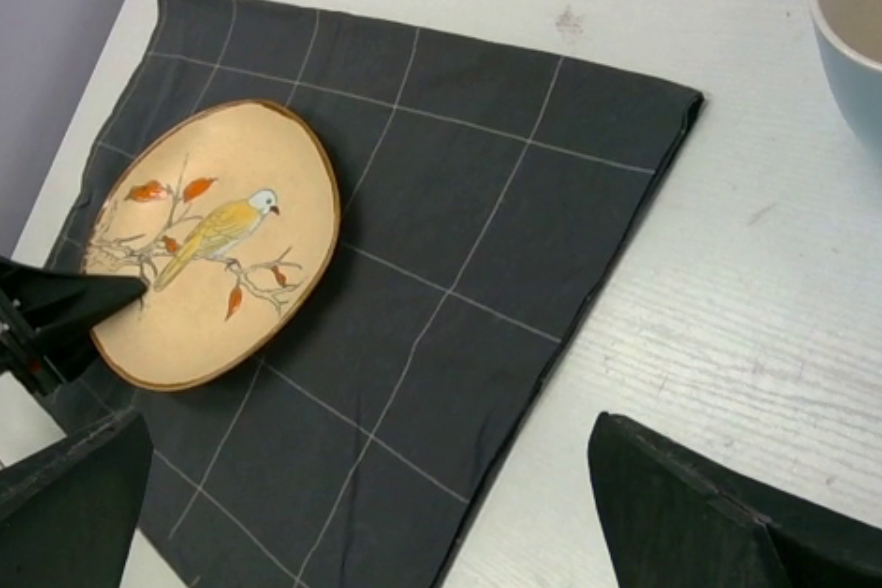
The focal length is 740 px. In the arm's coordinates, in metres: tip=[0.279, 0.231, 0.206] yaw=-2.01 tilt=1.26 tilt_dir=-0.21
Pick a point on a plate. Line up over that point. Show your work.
Plate: pixel (212, 240)
Where the gripper would land: (657, 500)
Offset right in the image ≈ -0.259 m
Offset up in the image ≈ 0.181 m
Image right, in the arm's axes = (cos(yaw), sin(yaw)) = (cos(-2.01), sin(-2.01)) = (-0.425, -0.905)
Image up, in the arm's axes = (-sin(yaw), cos(yaw)) = (0.905, -0.425)
Move = offset right × image right + offset up × image up = -0.259 × (-0.425, -0.905) + 0.181 × (0.905, -0.425) = (0.274, 0.157) m
Target = tip + move = (0.279, 0.231) + (0.274, 0.157) = (0.553, 0.388) m
Distance to move = √(0.274² + 0.157²) = 0.316 m
Already lined up (within 0.02 m)? 0.316 ≥ 0.02, so no
